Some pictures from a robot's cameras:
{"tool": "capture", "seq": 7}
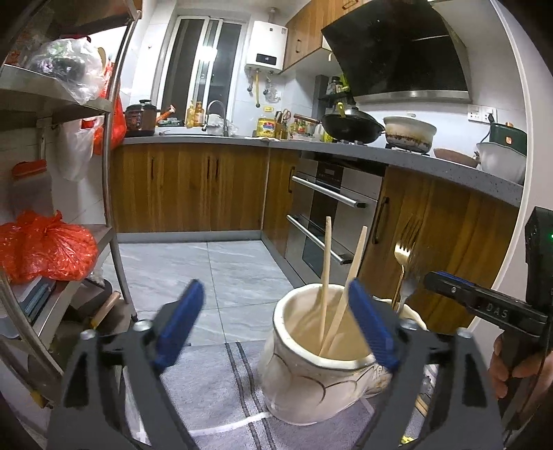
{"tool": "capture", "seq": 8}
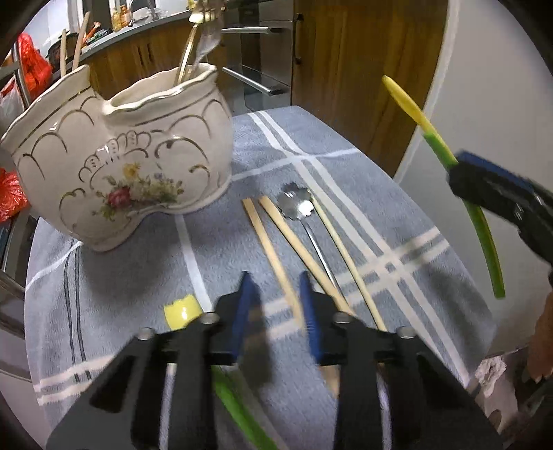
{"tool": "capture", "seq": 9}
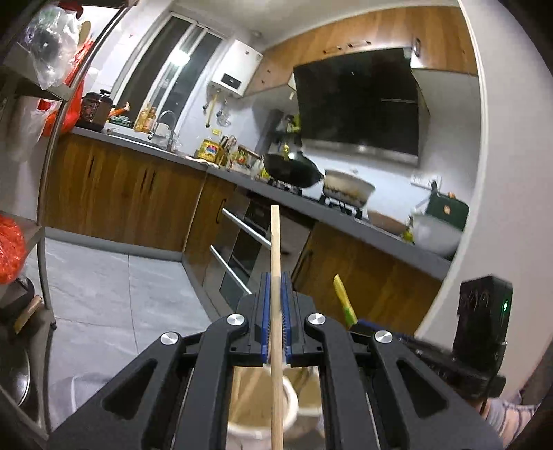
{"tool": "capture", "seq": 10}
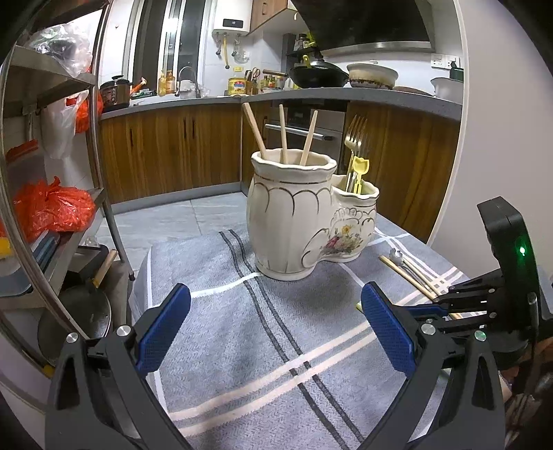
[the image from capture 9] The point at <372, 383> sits 5.3 cm from the camera.
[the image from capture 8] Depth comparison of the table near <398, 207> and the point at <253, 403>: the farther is the table near <398, 207>.
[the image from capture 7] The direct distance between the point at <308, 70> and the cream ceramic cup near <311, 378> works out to 205.1 cm.
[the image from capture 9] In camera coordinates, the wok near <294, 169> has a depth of 109.3 cm.
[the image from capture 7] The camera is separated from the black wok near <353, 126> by 94.7 cm.
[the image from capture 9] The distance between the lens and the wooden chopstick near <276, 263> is 13.3 cm.
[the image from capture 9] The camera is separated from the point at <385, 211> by 102.3 cm.
